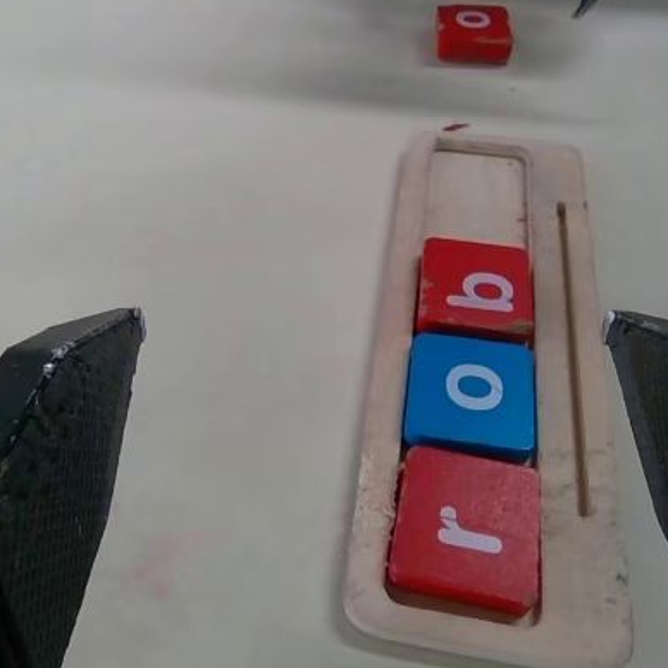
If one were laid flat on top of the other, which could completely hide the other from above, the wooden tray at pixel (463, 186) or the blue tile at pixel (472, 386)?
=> the wooden tray
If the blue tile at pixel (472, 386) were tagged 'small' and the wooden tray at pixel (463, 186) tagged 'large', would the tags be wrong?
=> no
